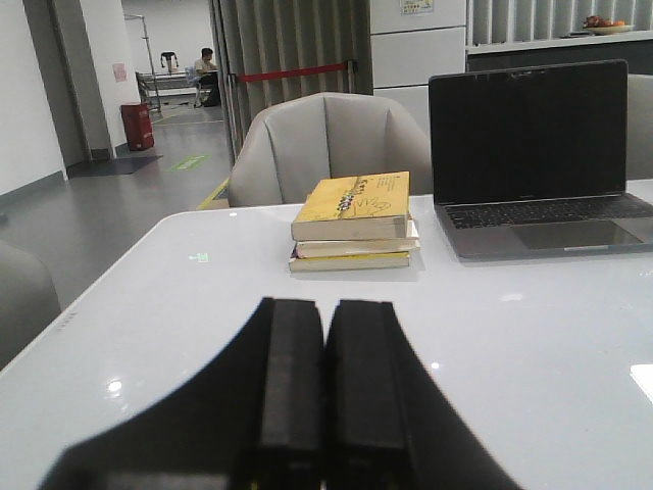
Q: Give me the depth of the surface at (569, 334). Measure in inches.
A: 18.1 inches
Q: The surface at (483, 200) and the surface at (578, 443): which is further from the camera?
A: the surface at (483, 200)
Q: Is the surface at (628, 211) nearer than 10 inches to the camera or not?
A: no
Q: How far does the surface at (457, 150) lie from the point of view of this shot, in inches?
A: 31.5 inches
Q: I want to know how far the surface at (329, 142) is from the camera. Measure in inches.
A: 46.8 inches
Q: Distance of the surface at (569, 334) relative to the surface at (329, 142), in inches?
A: 32.1 inches
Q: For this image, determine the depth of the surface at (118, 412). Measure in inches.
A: 16.2 inches
